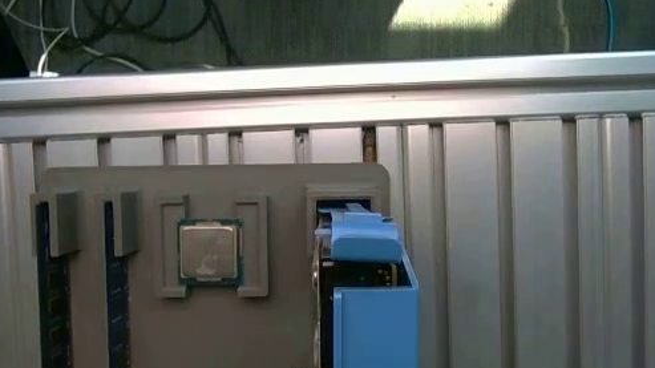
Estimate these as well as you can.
What translation vector, in m, points from the camera to the processor chip? Axes: x right, y down, z forward.

-0.068, 0.034, 0.295

position of the disk wrt camera, x right, y down, z forward, units m?

0.010, 0.026, 0.116

